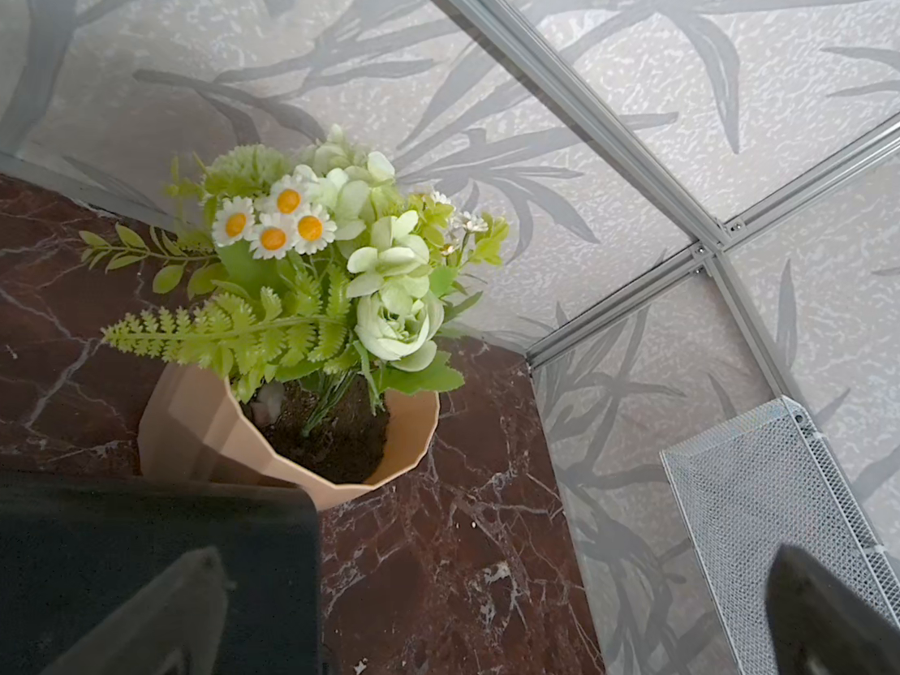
- In which lateral direction, left or right, does the peach flower pot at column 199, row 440 sit relative to the gripper?
- left
- Along the line the hand is pointing, how far ahead of the fingertips does the peach flower pot lie in cm?
- 21.6 centimeters
